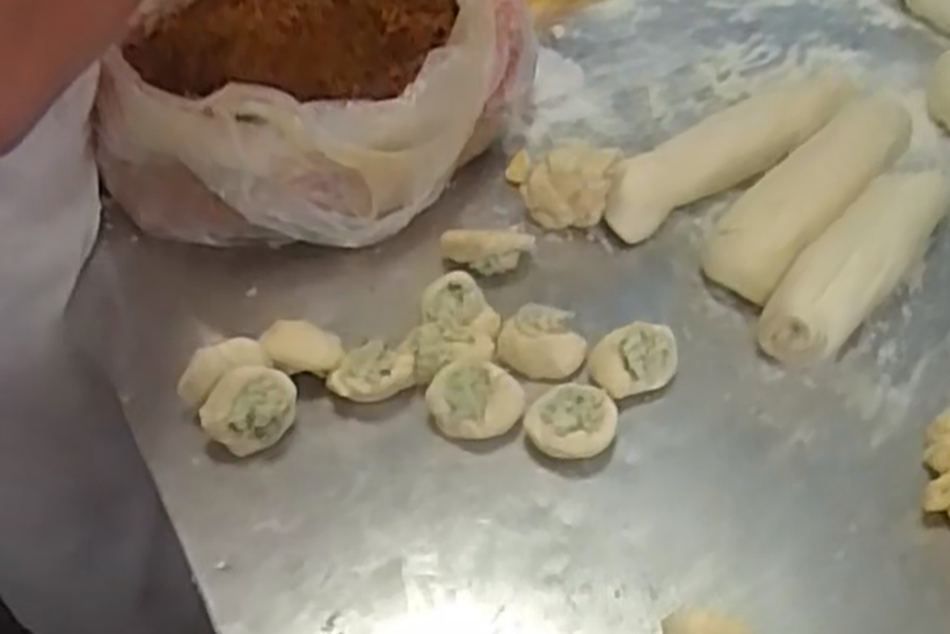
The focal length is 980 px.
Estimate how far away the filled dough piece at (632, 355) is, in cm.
60.3
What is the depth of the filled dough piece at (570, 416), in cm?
57.7
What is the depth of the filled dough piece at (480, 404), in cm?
58.1
